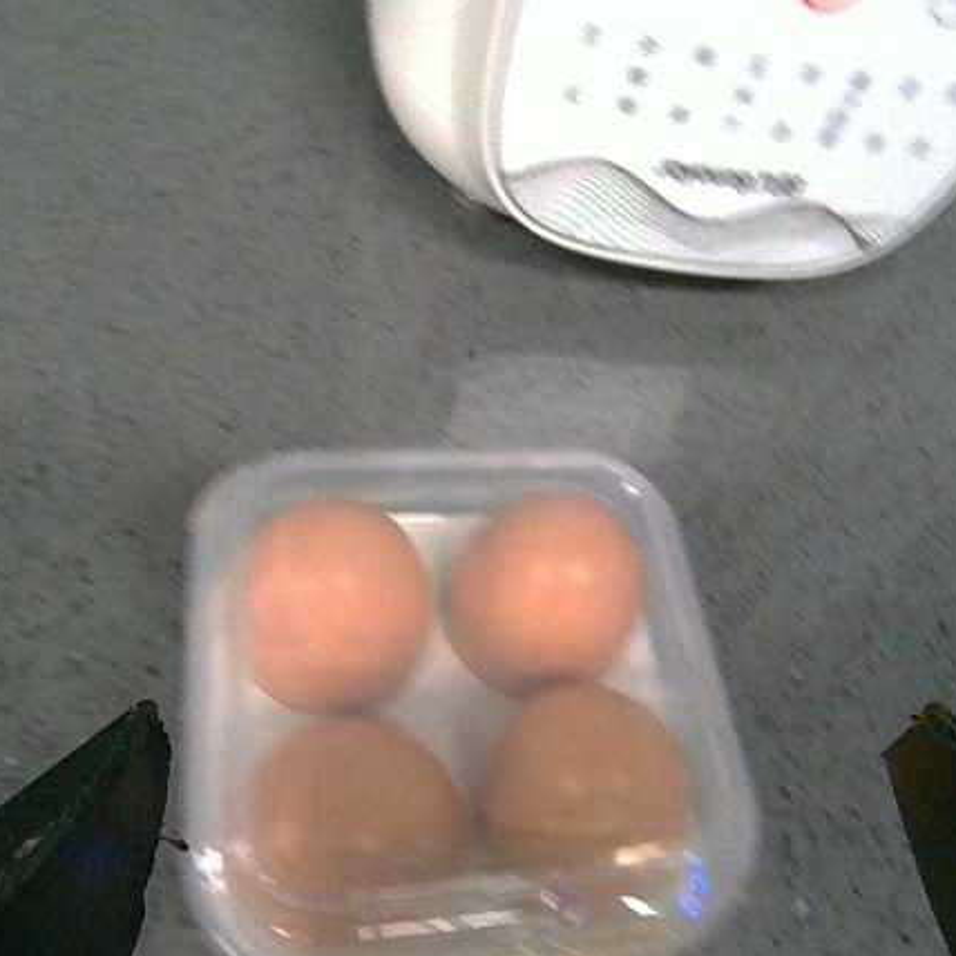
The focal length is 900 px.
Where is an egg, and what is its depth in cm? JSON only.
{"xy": [548, 581], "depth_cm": 17.3}
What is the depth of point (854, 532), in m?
0.27
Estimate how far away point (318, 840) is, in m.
0.14
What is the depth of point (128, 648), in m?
0.21
